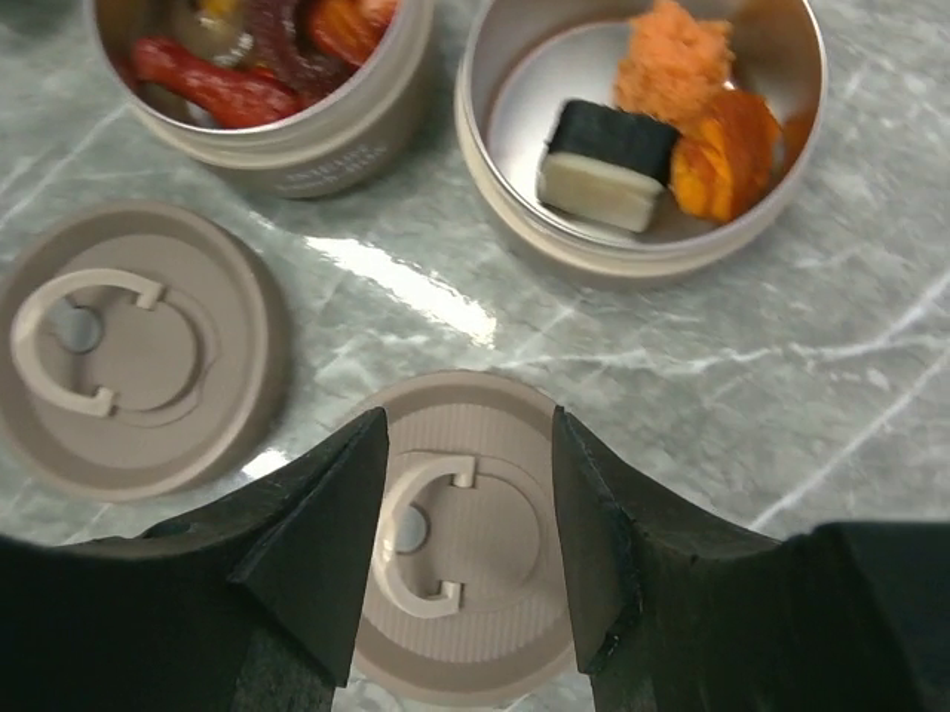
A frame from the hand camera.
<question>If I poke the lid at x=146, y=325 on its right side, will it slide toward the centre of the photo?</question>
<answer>no</answer>
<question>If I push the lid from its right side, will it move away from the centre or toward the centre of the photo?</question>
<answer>away from the centre</answer>
